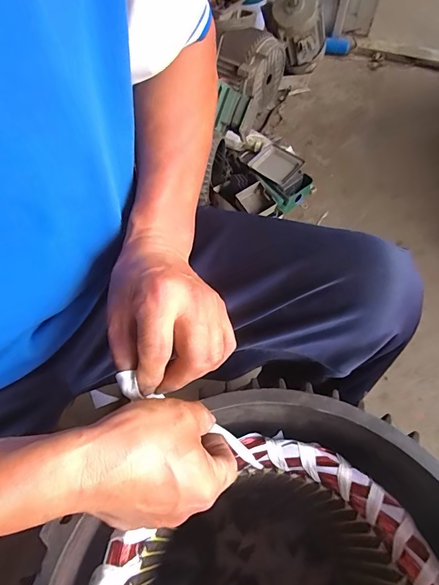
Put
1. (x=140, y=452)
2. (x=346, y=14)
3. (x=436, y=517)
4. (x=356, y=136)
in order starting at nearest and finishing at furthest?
(x=140, y=452) < (x=436, y=517) < (x=356, y=136) < (x=346, y=14)

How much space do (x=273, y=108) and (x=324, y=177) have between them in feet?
1.103

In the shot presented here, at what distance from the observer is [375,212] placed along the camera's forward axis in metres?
1.052

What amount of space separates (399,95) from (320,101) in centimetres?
27.6

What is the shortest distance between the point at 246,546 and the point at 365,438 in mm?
427

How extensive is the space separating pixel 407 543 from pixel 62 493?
290 mm

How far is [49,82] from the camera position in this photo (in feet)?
0.723

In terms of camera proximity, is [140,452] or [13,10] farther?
[140,452]

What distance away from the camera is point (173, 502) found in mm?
239

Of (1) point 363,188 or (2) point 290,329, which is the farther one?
(1) point 363,188

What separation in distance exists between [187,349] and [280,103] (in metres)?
1.221

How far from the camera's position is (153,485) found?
9.12 inches

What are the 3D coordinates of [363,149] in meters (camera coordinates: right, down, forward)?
(0.443, -0.439, 1.202)

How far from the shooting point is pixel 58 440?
8.54 inches

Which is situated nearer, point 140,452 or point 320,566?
point 140,452

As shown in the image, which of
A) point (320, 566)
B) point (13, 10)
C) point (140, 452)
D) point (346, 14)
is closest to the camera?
point (13, 10)

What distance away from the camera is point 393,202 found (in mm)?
1074

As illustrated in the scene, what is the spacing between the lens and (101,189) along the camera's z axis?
0.977 feet

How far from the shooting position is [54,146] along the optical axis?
0.240 metres

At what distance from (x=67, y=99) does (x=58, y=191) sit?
0.185 feet

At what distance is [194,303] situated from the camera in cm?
27.6

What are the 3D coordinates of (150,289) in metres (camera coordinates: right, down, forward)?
(-0.047, -0.002, 0.263)

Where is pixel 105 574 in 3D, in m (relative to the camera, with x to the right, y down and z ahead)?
(-0.089, 0.221, 0.303)
